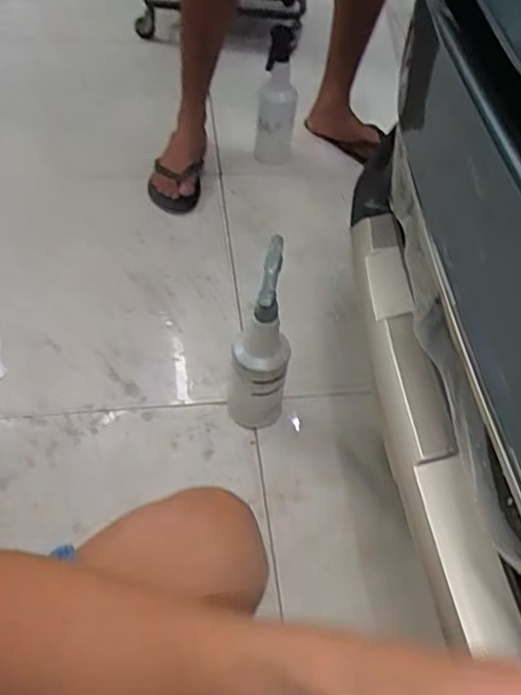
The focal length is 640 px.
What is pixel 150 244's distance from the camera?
1328 millimetres

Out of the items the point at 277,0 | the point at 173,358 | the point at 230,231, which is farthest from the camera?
the point at 277,0

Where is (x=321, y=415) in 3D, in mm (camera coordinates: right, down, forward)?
(102, 113, 1071)

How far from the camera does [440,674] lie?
0.916 feet

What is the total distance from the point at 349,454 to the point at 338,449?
0.020 m

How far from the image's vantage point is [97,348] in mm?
1118

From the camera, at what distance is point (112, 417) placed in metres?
1.037

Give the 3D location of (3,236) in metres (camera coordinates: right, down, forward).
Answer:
(-0.548, -0.238, 1.373)

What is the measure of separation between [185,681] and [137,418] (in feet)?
2.494

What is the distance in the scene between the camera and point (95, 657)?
31.8cm

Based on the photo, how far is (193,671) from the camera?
12.19 inches

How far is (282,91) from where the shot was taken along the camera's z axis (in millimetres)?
1420

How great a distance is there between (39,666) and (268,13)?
1936 millimetres

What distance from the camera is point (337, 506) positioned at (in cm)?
100.0

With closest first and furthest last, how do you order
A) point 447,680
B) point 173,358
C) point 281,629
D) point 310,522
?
1. point 447,680
2. point 281,629
3. point 310,522
4. point 173,358

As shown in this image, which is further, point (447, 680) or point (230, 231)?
point (230, 231)

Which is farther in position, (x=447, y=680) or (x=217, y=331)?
(x=217, y=331)

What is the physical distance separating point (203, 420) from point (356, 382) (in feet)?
0.868

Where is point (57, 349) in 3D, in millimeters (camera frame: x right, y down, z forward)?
(-349, 4, 1109)

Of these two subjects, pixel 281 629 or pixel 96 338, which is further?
pixel 96 338

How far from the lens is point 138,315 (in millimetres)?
1198

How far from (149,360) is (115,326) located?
97 mm

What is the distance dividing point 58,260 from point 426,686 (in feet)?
4.049
